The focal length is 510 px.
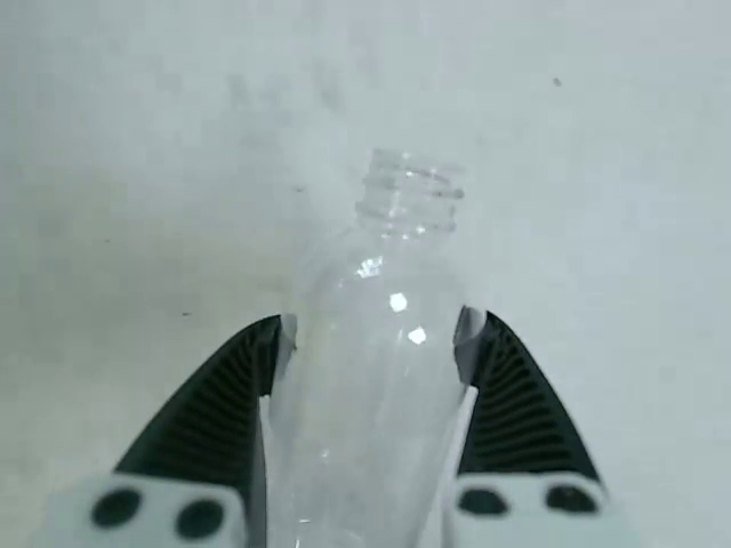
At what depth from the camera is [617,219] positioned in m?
0.178

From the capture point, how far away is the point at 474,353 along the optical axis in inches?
4.81

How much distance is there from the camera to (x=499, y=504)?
75 millimetres

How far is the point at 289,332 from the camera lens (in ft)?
0.415

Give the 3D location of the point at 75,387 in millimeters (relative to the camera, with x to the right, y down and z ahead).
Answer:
(-102, 38, 175)

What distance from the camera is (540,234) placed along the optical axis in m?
0.177

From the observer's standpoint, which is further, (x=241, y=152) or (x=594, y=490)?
(x=241, y=152)

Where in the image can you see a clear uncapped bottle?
(388, 343)

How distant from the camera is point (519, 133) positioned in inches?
6.74

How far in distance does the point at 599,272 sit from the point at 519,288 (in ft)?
0.094

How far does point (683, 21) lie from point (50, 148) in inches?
8.19

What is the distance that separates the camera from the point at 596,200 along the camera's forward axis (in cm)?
17.7

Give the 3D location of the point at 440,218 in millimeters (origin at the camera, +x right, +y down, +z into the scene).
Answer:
(22, -19, 173)

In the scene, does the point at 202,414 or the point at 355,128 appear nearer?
the point at 202,414

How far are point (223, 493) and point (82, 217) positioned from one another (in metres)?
0.126

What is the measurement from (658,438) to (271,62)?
0.191 meters

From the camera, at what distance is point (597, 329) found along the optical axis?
0.184 m
